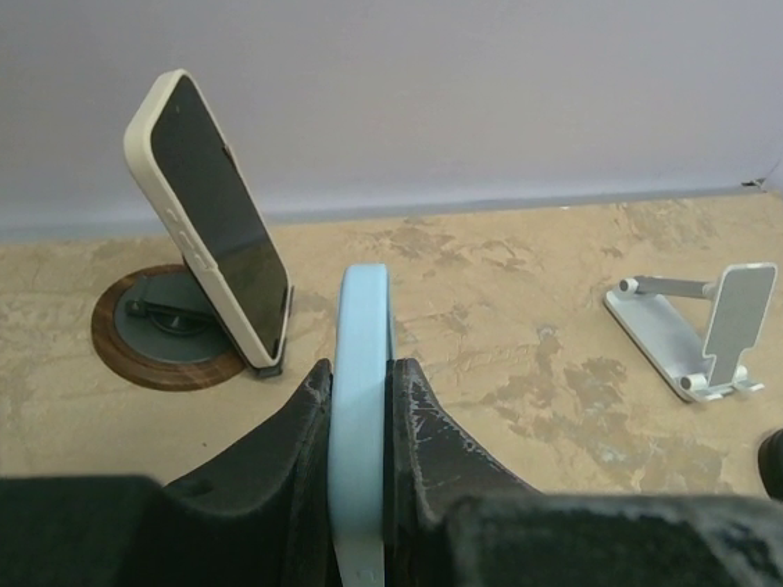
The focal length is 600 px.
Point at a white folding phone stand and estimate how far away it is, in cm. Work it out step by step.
Position in the image: (710, 329)
Opposite edges: (690, 280), (705, 400)
Size in the image = √((705 - 690)² + (400 - 280)²) = 121 px
Real size ≈ 8.9 cm
Depth = focal length × real size / size in the image = 600 × 8.9 / 121 = 44.1 cm
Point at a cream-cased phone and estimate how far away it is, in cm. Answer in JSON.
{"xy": [208, 232], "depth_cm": 27.5}
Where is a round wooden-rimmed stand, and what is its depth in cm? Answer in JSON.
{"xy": [140, 336], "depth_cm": 32.3}
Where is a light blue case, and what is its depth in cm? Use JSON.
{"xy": [364, 336], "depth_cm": 13.4}
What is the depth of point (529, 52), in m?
0.479
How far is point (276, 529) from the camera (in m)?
0.066
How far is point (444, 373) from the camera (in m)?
0.383
